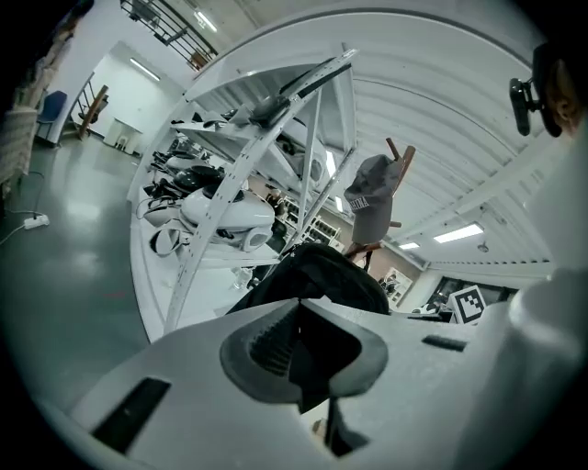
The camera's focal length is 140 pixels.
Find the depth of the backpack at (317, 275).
29.9 cm.
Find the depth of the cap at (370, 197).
32.7 cm.
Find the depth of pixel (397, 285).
382.5 cm.
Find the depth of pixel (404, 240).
368.2 cm.
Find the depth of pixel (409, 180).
186.1 cm.
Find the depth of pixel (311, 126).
42.0 cm.
